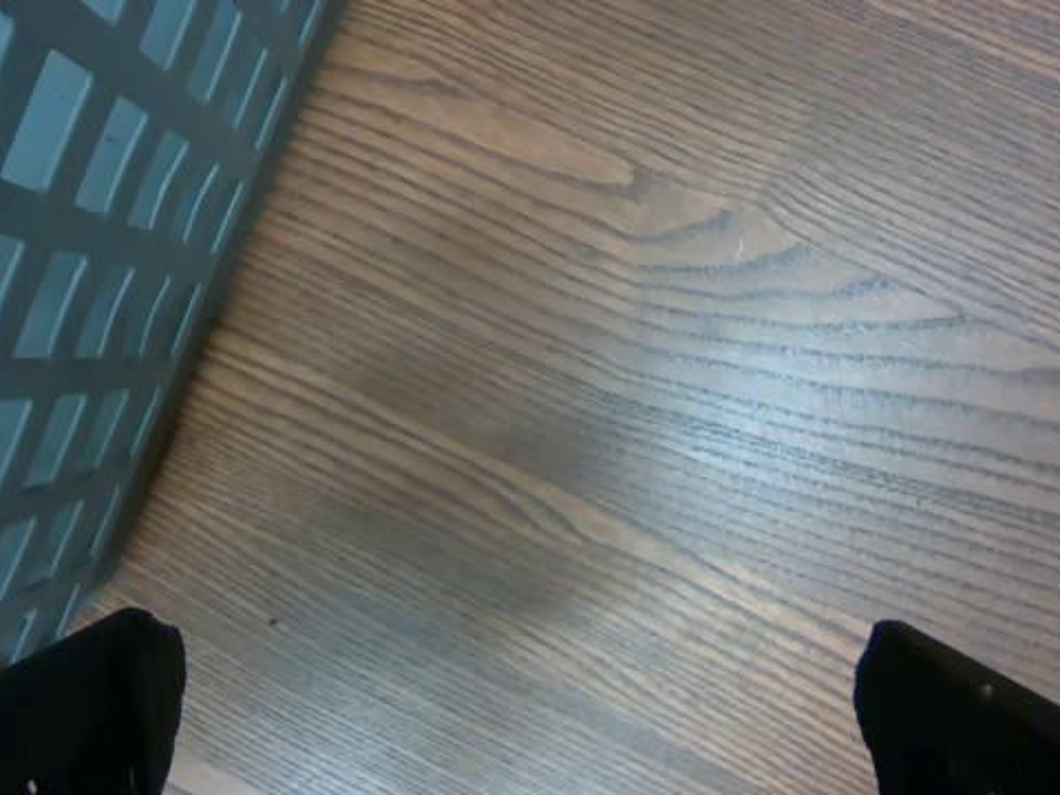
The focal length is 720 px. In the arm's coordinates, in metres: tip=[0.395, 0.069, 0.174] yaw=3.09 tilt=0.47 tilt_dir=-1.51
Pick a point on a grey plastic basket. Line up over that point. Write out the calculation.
Grey plastic basket: at (47, 135)
Spot straight below the gripper: (534, 491)
Offset right in the image: about -0.092 m
Offset up in the image: about 0.084 m
Image right, in the arm's axes = (cos(yaw), sin(yaw)) = (cos(3.09), sin(3.09)) = (-0.999, 0.052)
Image up, in the arm's axes = (-sin(yaw), cos(yaw)) = (-0.052, -0.999)
Move = offset right * image right + offset up * image up = -0.092 * (-0.999, 0.052) + 0.084 * (-0.052, -0.999) = (0.088, -0.089) m
Goal = tip + move = (0.395, 0.069) + (0.088, -0.089) = (0.483, -0.020) m
Distance to move = sqrt(0.088^2 + (-0.089)^2) = 0.125 m
Already lined up (within 0.02 m)? 0.125 >= 0.02, so no
